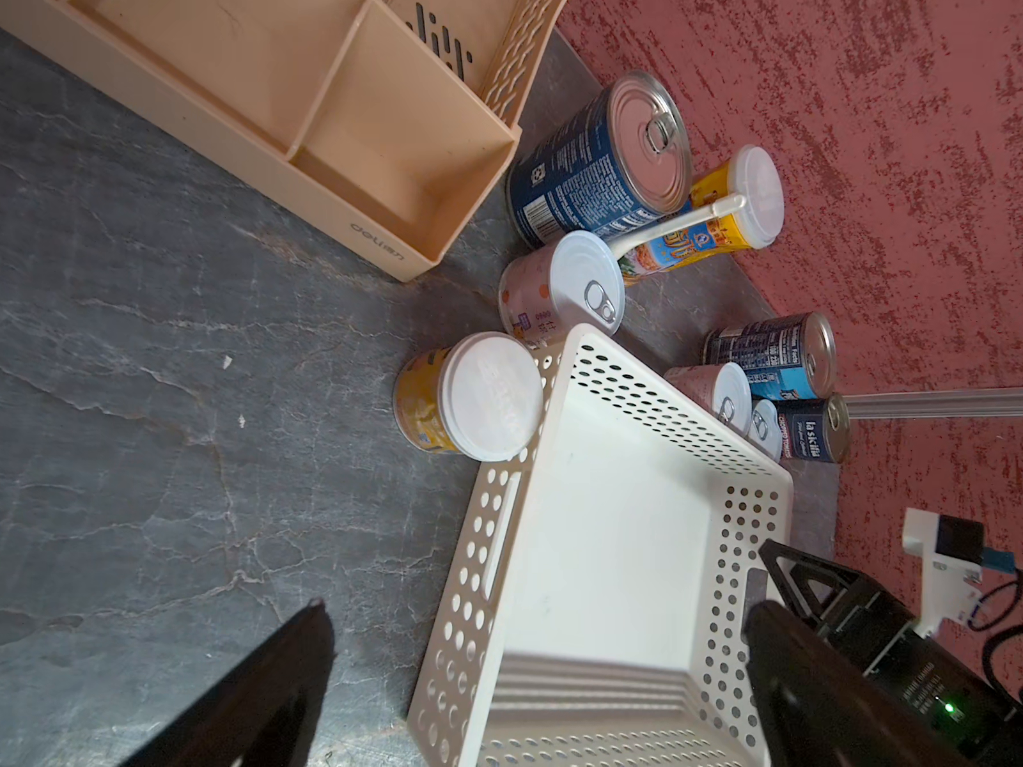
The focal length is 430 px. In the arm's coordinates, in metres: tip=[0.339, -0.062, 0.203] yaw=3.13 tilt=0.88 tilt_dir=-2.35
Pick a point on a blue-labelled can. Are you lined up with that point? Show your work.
Blue-labelled can: pixel (605, 177)
Where the gripper would land, going straight down: (318, 510)
Gap right in the picture ≈ 0.134 m
Gap up in the picture ≈ 0.191 m
Picture right, in the arm's axes = (cos(yaw), sin(yaw)) = (cos(3.13), sin(3.13)) = (-1.000, 0.012)
Picture up, in the arm's axes = (-sin(yaw), cos(yaw)) = (-0.012, -1.000)
Move = gap right · picture right + gap up · picture up = 0.134 · (-1.000, 0.012) + 0.191 · (-0.012, -1.000) = (-0.136, -0.189) m
Target = tip + move = (0.339, -0.062) + (-0.136, -0.189) = (0.203, -0.251) m
Distance to move = √((-0.136)² + (-0.189)²) = 0.233 m
Lined up (within 0.02 m)? 0.233 ≥ 0.02, so no
